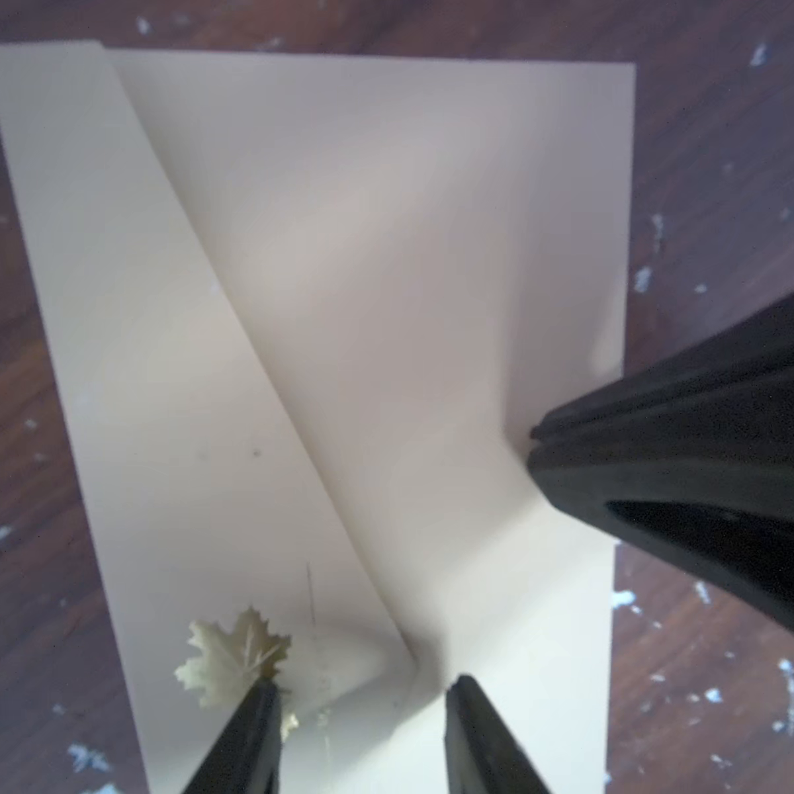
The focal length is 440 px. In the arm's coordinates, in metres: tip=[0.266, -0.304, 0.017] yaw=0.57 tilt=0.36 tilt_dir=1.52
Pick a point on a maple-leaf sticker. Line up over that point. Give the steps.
Maple-leaf sticker: at (237, 658)
Going straight down, the gripper lands at: (358, 659)
Offset right in the image ≈ -0.025 m
Offset up in the image ≈ 0.004 m
Image right, in the arm's axes = (cos(yaw), sin(yaw)) = (cos(0.57), sin(0.57)) = (0.842, 0.540)
Image up, in the arm's axes = (-sin(yaw), cos(yaw)) = (-0.540, 0.842)
Move = offset right · image right + offset up · image up = -0.025 · (0.842, 0.540) + 0.004 · (-0.540, 0.842) = (-0.023, -0.010) m
Goal = tip + move = (0.266, -0.304) + (-0.023, -0.010) = (0.243, -0.314) m
Length of the move = √((-0.023)² + (-0.010)²) = 0.025 m
Lined up already (within 0.02 m)? 0.025 ≥ 0.02, so no
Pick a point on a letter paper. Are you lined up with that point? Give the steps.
Letter paper: at (362, 756)
Going straight down, the gripper lands at: (358, 659)
Offset right in the image ≈ 0.001 m
Offset up in the image ≈ -0.023 m
Image right, in the arm's axes = (cos(yaw), sin(yaw)) = (cos(0.57), sin(0.57)) = (0.842, 0.540)
Image up, in the arm's axes = (-sin(yaw), cos(yaw)) = (-0.540, 0.842)
Move = offset right · image right + offset up · image up = 0.001 · (0.842, 0.540) + (-0.023) · (-0.540, 0.842) = (0.013, -0.019) m
Goal = tip + move = (0.266, -0.304) + (0.013, -0.019) = (0.279, -0.323) m
Length of the move = √(0.013² + (-0.019)²) = 0.023 m
Lined up (within 0.02 m)? 0.023 ≥ 0.02, so no
